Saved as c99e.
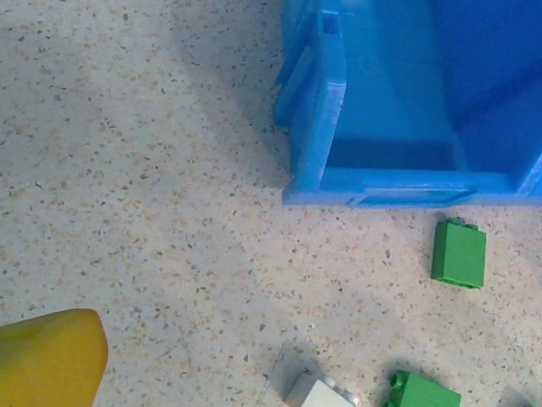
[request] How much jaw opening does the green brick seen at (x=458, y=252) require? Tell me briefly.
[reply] Somewhere near 0.036 metres.
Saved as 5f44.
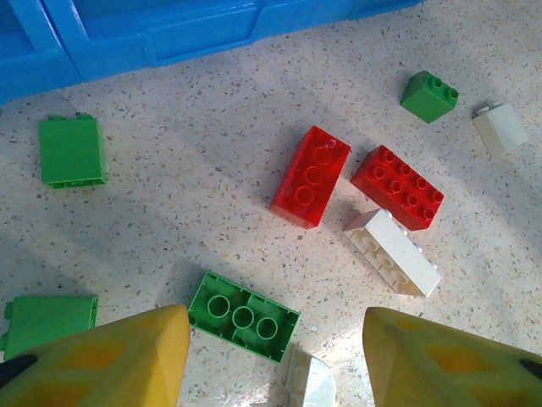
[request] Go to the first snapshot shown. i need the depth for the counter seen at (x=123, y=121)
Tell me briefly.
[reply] Maybe 0.281 metres.
